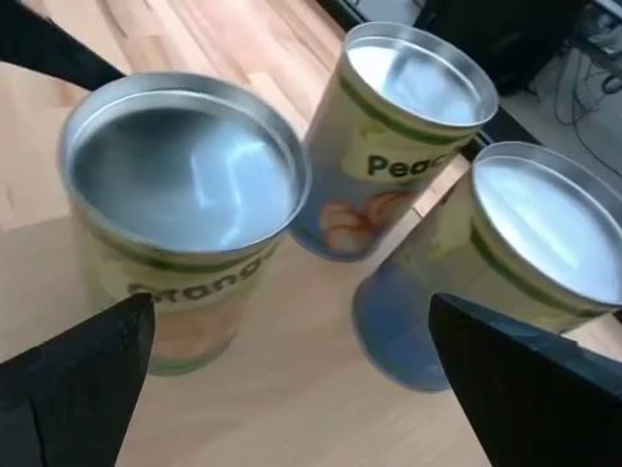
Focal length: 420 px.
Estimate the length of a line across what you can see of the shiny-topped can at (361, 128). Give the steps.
Real size ~ 6.0 cm
Endpoints: (324, 95), (426, 187)
Size in pixels = sqrt((426 - 324)**2 + (187 - 95)**2) = 137 px
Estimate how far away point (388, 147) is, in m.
0.166
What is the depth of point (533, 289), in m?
0.126
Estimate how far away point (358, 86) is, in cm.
16.0
